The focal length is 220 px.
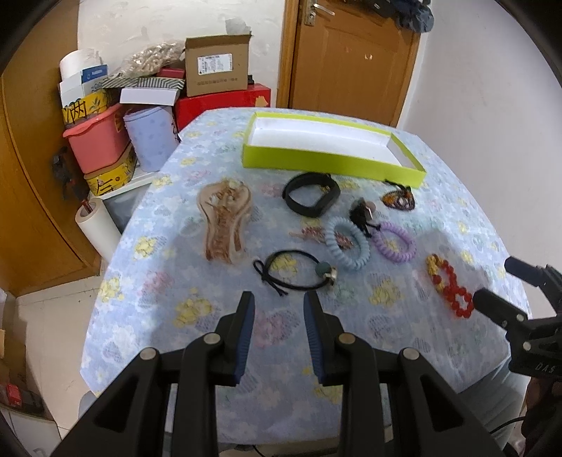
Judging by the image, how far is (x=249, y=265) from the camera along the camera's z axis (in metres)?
0.182

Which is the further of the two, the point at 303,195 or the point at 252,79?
the point at 252,79

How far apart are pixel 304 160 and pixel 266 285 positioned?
0.583ft

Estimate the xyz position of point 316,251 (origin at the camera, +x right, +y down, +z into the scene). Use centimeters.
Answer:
(3.5, 1.0, 19.6)

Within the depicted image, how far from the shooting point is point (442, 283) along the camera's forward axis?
176 mm

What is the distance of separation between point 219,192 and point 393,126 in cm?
158.9

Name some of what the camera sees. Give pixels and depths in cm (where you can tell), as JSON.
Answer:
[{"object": "black band", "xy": [311, 193]}, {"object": "dark beaded bracelet", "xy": [399, 199]}, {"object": "charm", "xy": [295, 272], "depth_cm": 18.0}, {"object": "blue spiral tie", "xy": [351, 264]}, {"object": "empty lime-green box", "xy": [330, 163], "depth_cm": 27.1}, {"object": "purple spiral tie", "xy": [379, 246]}]

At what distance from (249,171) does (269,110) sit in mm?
280

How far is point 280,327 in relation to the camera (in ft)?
0.490

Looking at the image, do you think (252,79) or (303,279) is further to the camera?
(252,79)

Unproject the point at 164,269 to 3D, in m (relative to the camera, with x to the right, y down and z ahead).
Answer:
(-0.100, 0.025, 0.171)

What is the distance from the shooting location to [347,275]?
7.16 inches

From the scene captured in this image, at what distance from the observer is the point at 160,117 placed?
58.3cm

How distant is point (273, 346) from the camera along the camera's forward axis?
0.139 meters

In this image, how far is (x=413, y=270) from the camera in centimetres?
18.9

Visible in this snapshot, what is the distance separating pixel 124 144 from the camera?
63.1 cm

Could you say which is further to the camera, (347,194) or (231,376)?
(347,194)

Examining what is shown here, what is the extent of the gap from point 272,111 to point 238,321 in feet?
1.613
